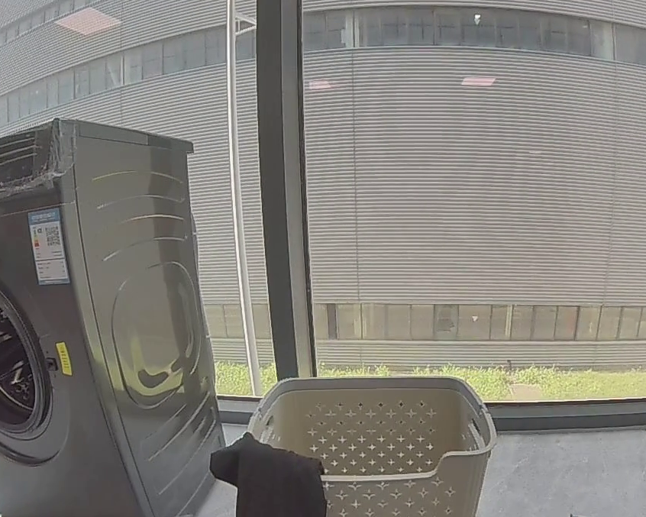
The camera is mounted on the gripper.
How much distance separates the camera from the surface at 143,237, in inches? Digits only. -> 28.5
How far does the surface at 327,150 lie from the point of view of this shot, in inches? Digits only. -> 41.3
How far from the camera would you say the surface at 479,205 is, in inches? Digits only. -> 39.4
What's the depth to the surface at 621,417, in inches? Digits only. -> 38.1
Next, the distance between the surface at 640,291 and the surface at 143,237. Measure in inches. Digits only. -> 50.7
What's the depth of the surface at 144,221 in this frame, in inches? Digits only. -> 28.7
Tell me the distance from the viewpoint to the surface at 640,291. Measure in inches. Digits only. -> 37.4
